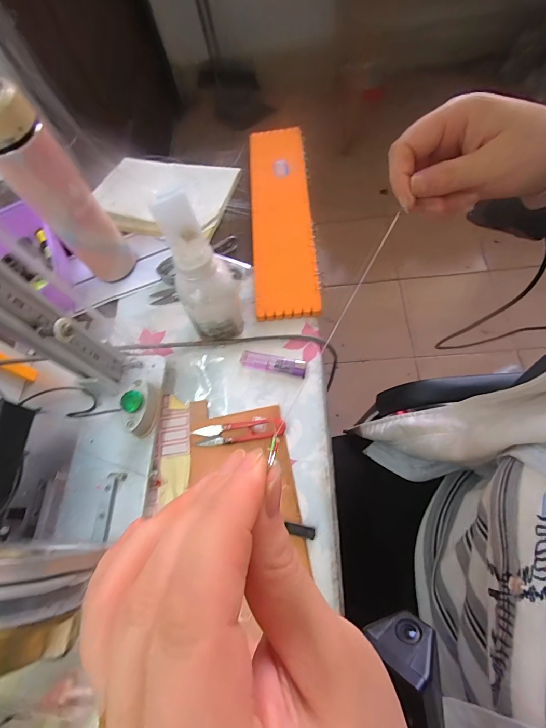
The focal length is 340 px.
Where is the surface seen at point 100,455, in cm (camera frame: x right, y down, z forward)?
(-18.4, 9.8, 36.6)

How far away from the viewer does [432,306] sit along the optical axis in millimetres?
1221

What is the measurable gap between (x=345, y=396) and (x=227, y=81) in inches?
55.46

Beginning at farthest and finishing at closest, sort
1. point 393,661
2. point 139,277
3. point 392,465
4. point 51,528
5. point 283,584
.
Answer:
1. point 139,277
2. point 392,465
3. point 51,528
4. point 393,661
5. point 283,584

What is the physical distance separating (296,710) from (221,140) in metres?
2.063

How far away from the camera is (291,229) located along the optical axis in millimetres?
471

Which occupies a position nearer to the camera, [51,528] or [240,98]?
[51,528]

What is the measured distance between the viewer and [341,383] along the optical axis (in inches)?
42.56

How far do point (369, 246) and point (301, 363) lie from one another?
1.151 meters

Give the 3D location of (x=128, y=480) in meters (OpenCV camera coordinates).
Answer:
(-0.147, 0.119, 0.351)

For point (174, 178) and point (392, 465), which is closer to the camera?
point (392, 465)

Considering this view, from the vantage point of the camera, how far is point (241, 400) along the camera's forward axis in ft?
1.287

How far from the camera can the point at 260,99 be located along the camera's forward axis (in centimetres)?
156.1

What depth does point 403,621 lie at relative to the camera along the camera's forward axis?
0.545ft

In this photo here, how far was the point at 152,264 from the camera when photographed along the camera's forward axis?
1.572 ft

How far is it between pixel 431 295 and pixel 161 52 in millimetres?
1411

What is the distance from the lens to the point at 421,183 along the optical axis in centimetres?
22.8

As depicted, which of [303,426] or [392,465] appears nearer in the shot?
[303,426]

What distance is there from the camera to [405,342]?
111.9cm

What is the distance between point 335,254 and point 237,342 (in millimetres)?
1110

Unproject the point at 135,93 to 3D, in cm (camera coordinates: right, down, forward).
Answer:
(-54.7, -107.6, 137.1)

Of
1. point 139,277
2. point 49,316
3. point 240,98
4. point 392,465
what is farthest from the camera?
point 240,98

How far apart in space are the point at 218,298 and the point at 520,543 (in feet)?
1.028
